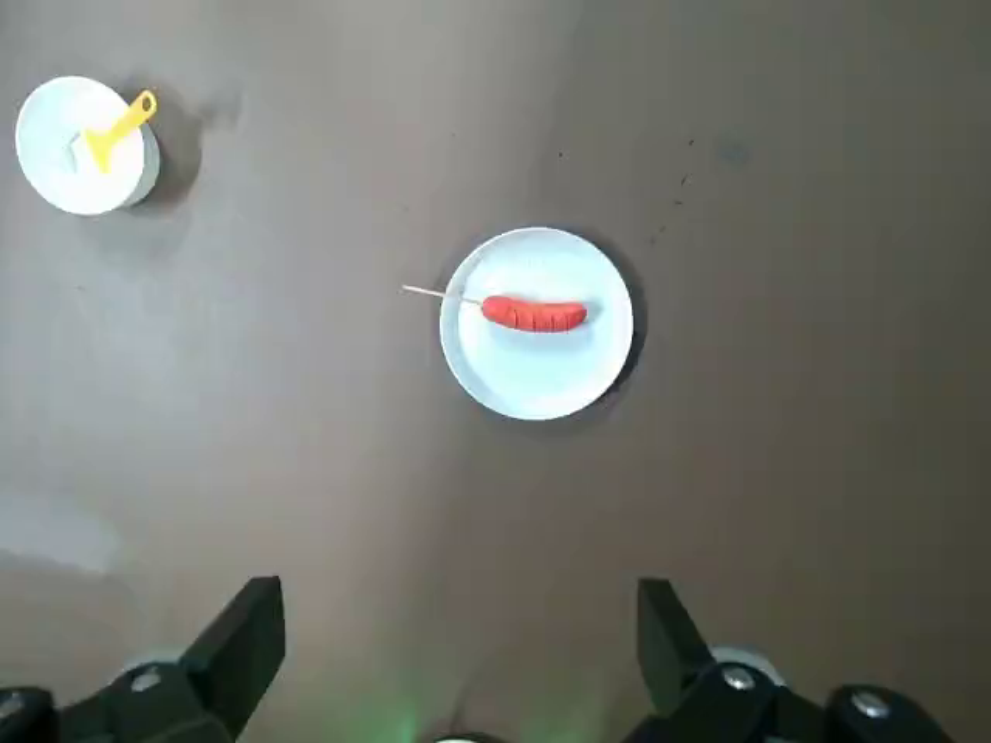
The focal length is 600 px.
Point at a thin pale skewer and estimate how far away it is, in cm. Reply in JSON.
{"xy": [418, 290], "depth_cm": 59.0}
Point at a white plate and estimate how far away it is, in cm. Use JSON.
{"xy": [524, 375], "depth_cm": 59.7}
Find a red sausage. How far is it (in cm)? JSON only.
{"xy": [514, 313], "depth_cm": 55.9}
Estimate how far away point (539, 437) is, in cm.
61.0
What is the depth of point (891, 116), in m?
0.543
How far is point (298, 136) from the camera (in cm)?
57.1
